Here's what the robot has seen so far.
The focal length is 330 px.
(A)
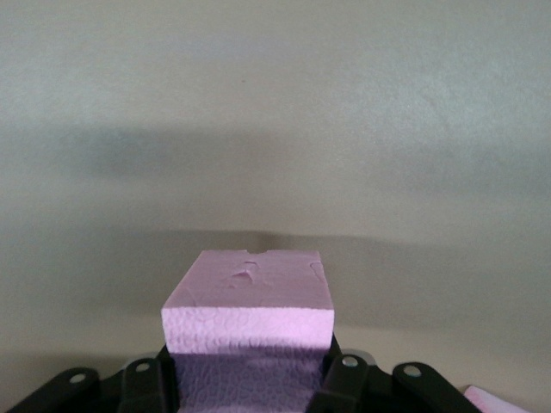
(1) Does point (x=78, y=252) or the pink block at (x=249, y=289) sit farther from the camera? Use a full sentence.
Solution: Of point (x=78, y=252) and the pink block at (x=249, y=289), the one with the larger depth is point (x=78, y=252).
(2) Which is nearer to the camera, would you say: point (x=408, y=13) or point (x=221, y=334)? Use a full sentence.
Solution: Out of point (x=408, y=13) and point (x=221, y=334), closest to the camera is point (x=221, y=334).
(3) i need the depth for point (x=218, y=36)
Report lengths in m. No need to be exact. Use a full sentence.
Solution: Point (x=218, y=36) lies at roughly 0.19 metres from the camera.
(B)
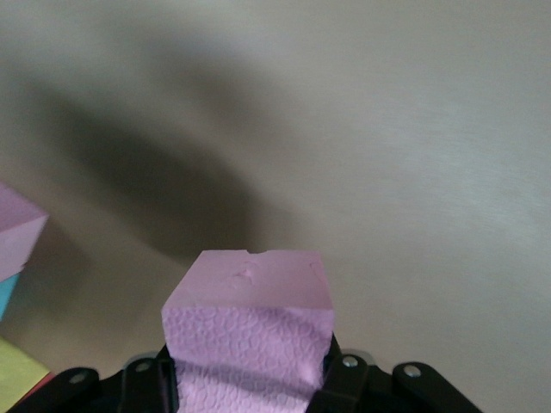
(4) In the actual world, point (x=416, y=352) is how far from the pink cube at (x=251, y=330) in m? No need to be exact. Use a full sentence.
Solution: The Euclidean distance from point (x=416, y=352) to the pink cube at (x=251, y=330) measures 0.21 metres.
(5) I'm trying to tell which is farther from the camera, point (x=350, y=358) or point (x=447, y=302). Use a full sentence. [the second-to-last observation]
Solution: Between point (x=350, y=358) and point (x=447, y=302), the more distant from the lens is point (x=447, y=302).
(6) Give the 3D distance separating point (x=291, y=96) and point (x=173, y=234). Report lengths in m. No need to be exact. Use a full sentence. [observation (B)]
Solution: A straight line from point (x=291, y=96) to point (x=173, y=234) would be 0.14 metres long.
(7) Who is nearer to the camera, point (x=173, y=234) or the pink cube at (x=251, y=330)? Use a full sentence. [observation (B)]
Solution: For point (x=173, y=234) versus the pink cube at (x=251, y=330), closer to the camera is the pink cube at (x=251, y=330).
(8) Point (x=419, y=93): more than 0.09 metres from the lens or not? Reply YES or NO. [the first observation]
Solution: YES
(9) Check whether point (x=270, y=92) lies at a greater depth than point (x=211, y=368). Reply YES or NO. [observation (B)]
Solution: YES
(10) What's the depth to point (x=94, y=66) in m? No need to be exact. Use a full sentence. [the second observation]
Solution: The camera depth at point (x=94, y=66) is 0.23 metres.
